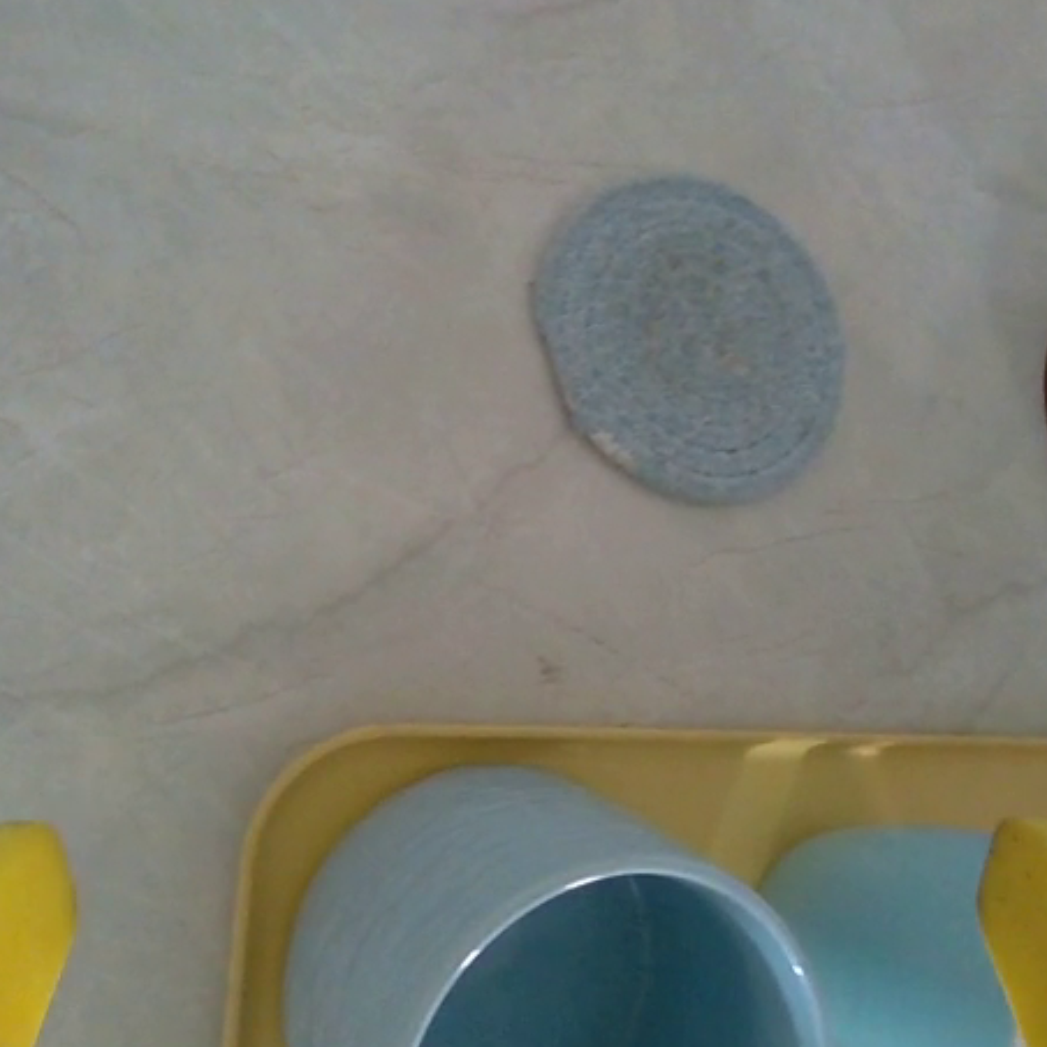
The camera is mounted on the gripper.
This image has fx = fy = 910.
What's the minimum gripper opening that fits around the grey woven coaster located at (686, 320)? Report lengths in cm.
10.6 cm
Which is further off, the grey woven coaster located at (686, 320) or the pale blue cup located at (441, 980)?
The grey woven coaster
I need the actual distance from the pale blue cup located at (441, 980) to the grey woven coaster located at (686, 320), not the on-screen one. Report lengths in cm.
20.3 cm
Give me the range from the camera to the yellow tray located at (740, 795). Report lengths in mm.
273 mm
